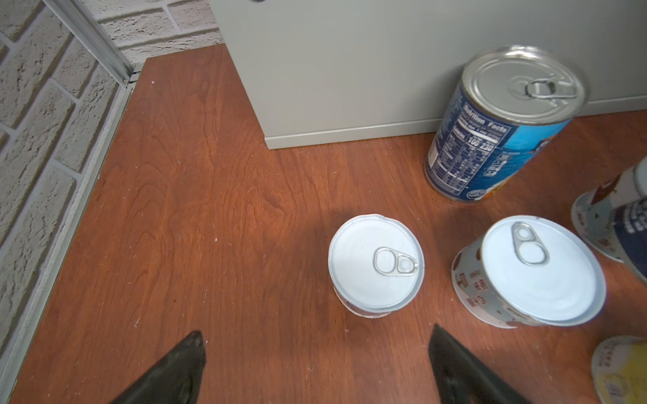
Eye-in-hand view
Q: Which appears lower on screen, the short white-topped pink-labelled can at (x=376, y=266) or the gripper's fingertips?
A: The gripper's fingertips.
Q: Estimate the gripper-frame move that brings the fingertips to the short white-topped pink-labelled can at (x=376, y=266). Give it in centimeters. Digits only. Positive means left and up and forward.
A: (-4.8, -3.1, 8.1)
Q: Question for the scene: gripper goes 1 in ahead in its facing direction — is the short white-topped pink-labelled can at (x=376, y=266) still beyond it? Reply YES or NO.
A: YES.
